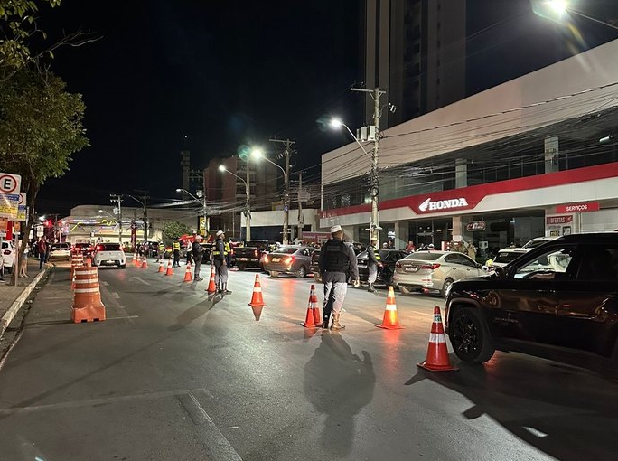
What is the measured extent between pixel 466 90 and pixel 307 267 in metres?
54.1

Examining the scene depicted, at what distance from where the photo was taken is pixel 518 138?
2486 centimetres

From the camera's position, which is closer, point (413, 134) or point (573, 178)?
point (573, 178)

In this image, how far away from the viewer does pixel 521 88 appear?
83.1 ft

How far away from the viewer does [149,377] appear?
588 centimetres

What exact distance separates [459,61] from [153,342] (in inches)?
2754

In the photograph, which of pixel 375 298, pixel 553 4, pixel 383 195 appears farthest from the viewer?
pixel 383 195

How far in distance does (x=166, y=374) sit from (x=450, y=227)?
2872 cm

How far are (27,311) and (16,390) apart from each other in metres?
7.22

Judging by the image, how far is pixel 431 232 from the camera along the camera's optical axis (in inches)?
1332

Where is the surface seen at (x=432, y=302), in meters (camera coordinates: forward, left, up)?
(14.12, -3.58, -2.09)

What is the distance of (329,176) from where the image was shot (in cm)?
4535

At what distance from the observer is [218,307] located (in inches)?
466

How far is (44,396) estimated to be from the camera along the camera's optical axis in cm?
517

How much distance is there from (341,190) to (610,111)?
82.9ft

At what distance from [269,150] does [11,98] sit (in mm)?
68772

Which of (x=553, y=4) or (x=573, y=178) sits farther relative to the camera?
(x=573, y=178)

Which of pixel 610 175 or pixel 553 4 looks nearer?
pixel 553 4

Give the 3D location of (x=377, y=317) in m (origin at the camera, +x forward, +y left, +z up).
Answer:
(10.60, -1.49, -1.90)

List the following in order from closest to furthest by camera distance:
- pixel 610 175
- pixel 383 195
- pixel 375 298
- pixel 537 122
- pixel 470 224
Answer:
pixel 375 298
pixel 610 175
pixel 537 122
pixel 470 224
pixel 383 195

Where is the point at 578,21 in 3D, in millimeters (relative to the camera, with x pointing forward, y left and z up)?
(26447, -14670, 11377)

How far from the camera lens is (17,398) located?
5096 mm

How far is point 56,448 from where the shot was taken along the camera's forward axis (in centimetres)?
384
